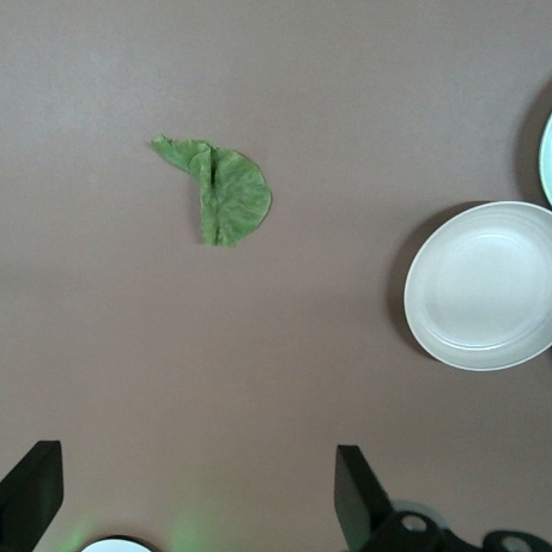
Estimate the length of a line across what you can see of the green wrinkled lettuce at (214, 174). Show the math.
Physical size ~ 11.8 cm
Endpoints: (196, 140), (247, 233)
Apparent size = sqrt((247 - 196)**2 + (233 - 140)**2) = 106 px
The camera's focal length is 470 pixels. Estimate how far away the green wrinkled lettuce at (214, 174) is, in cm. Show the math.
Depth = focal length * physical size / apparent size = 470 * 11.8 / 106 = 52.3 cm
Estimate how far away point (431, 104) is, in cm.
48.8
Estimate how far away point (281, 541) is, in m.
0.670
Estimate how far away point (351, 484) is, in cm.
12.8
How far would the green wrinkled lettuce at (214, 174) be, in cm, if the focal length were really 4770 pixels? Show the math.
Depth = focal length * physical size / apparent size = 4770 * 11.8 / 106 = 531.0 cm
